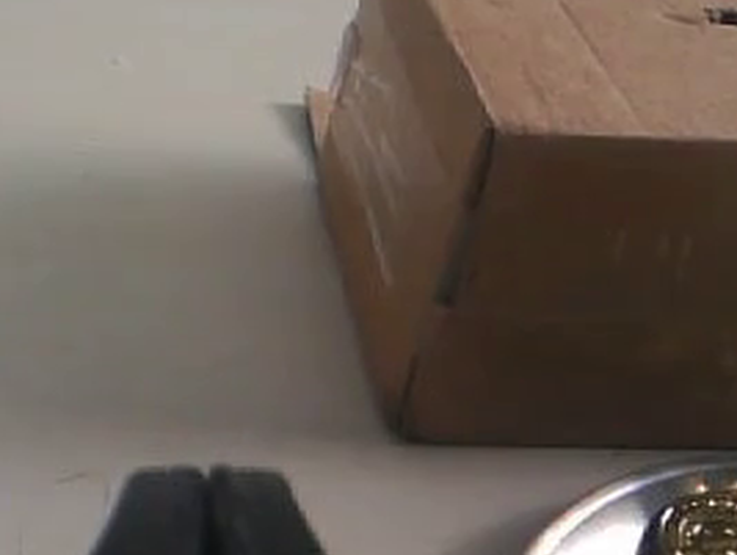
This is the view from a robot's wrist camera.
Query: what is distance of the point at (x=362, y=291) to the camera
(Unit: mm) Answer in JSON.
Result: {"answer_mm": 415}
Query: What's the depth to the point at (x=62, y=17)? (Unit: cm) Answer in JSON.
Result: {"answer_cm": 55.9}
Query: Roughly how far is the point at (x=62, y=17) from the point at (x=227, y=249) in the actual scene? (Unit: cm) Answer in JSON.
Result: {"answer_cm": 17.1}
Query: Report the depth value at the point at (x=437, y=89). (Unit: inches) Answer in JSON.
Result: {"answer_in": 14.3}
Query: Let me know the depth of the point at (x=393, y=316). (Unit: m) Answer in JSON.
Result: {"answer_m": 0.387}
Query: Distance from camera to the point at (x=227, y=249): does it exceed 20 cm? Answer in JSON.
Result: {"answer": true}
